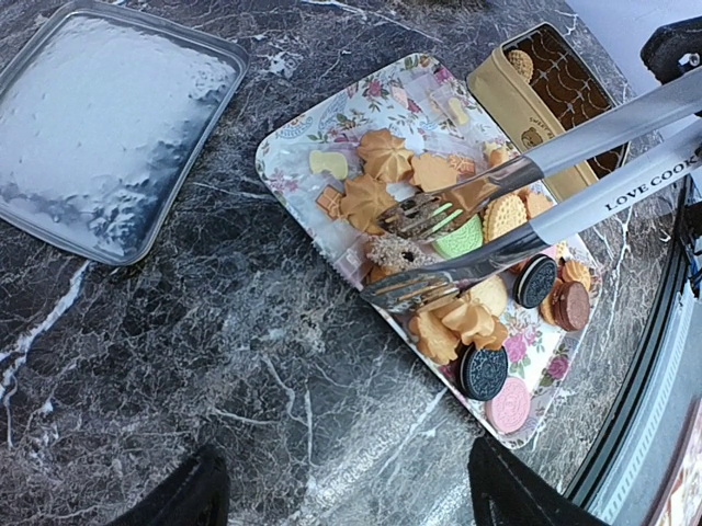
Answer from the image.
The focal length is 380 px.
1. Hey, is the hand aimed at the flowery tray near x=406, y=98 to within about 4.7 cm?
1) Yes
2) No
2) No
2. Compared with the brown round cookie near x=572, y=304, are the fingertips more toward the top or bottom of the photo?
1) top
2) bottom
2) bottom
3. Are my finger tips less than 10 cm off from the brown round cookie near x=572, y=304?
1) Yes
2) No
2) No
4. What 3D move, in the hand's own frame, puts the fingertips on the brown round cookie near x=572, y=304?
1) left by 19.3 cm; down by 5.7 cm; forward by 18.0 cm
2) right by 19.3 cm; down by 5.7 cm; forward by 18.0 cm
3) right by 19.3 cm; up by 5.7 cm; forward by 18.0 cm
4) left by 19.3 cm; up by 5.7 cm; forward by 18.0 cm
2) right by 19.3 cm; down by 5.7 cm; forward by 18.0 cm
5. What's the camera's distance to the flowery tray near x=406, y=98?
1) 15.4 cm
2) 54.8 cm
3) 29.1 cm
3) 29.1 cm
